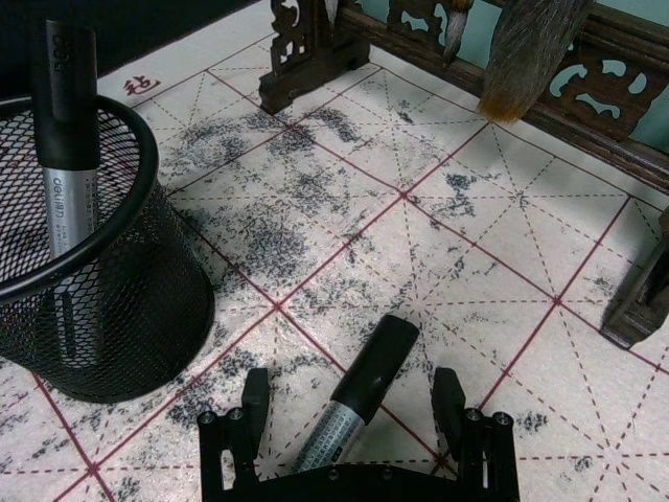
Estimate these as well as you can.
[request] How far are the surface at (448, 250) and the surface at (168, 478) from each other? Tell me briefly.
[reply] 6.6 inches or so.
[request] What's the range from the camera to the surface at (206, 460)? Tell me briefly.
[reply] Its depth is about 5.1 inches.
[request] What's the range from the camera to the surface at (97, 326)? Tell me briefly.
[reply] Approximately 5.3 inches.
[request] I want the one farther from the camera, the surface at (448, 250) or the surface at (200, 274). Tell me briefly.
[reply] The surface at (448, 250) is more distant.
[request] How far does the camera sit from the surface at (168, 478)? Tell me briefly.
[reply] Around 6.4 inches.
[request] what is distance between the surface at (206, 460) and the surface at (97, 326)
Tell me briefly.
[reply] That's roughly 2.2 inches.
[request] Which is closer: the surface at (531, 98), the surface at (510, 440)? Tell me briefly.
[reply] The closer one is the surface at (510, 440).
